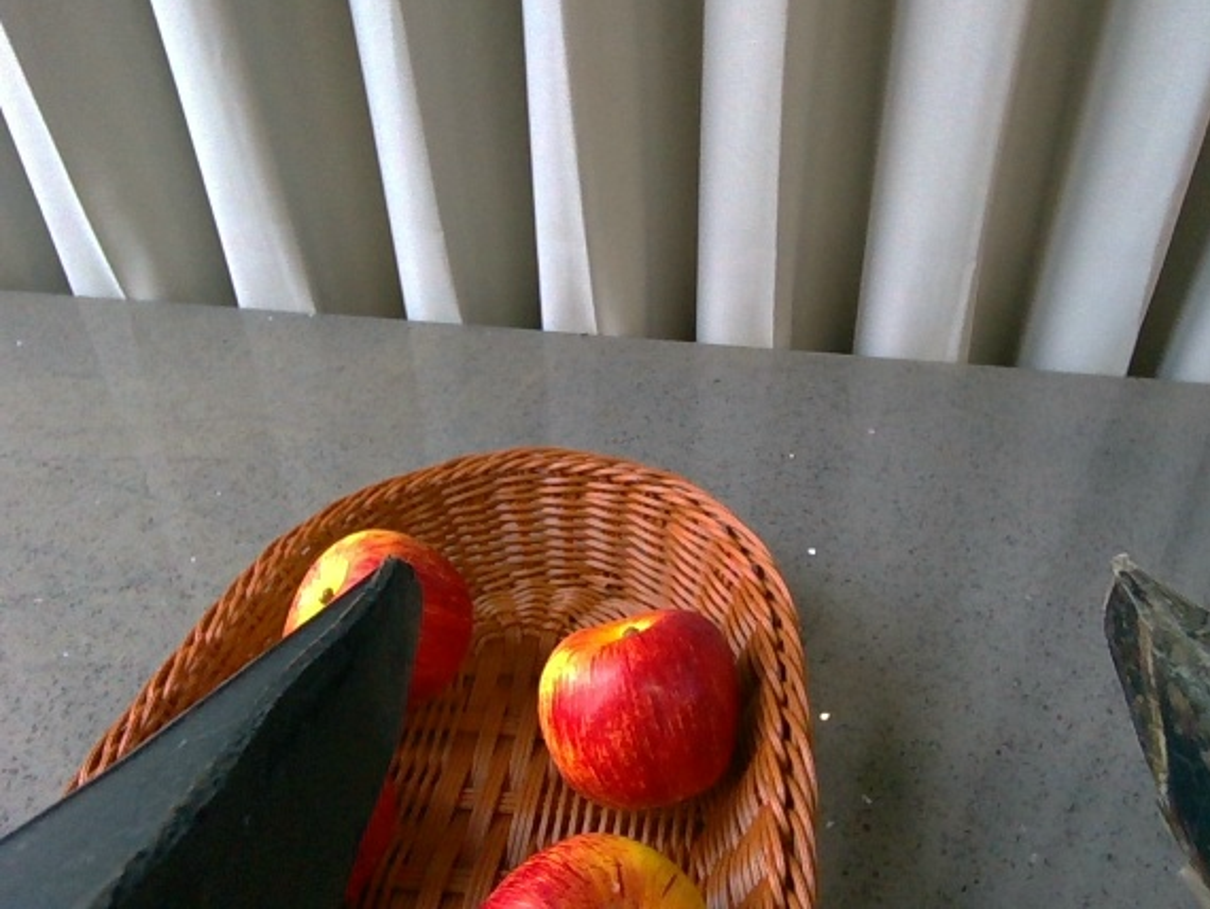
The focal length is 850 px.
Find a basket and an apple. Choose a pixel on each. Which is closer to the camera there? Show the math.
Basket: pixel (563, 538), depth ≈ 43.4 cm
Apple: pixel (640, 695), depth ≈ 28.3 cm
Comparison: 28.3 < 43.4
Closer: apple
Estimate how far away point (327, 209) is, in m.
0.704
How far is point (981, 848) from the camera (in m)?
0.331
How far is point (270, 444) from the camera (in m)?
0.568
